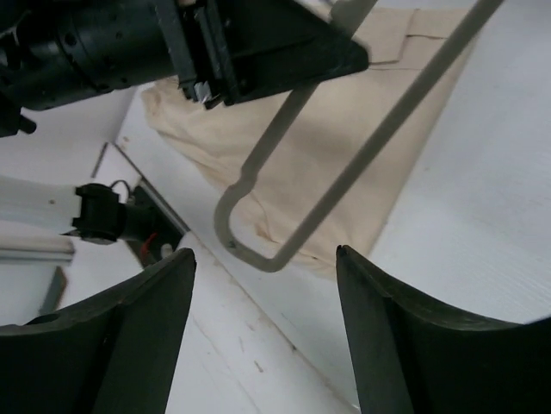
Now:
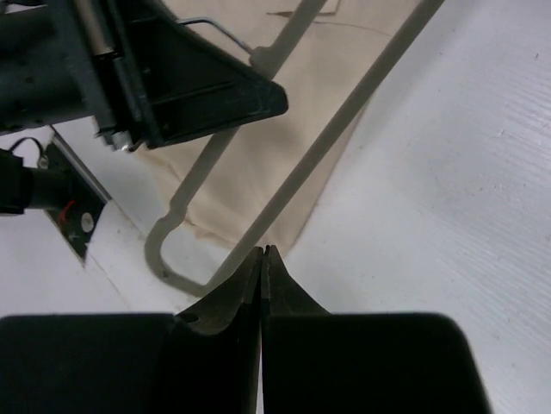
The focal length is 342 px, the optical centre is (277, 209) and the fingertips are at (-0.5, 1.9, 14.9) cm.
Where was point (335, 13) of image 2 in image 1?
[398, 60]
